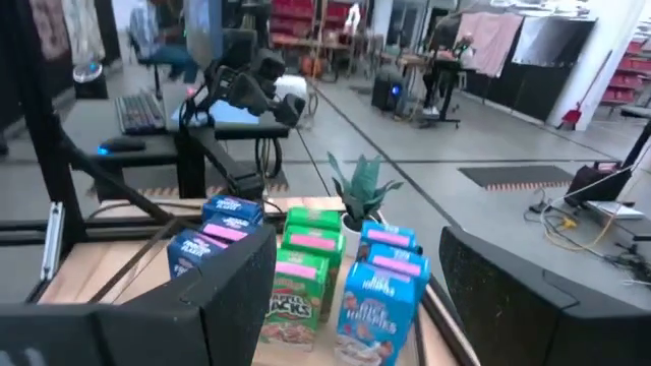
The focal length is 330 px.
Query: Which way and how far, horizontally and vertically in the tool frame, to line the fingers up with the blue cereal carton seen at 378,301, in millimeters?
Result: 45 right, 189 down
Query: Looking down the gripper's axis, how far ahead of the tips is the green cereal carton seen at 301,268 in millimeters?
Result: 218
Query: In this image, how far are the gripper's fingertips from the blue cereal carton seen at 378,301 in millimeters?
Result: 275
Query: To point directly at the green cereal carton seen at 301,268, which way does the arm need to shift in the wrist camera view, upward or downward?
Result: down
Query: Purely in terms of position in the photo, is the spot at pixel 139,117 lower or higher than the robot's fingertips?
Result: higher
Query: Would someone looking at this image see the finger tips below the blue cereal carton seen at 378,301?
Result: no
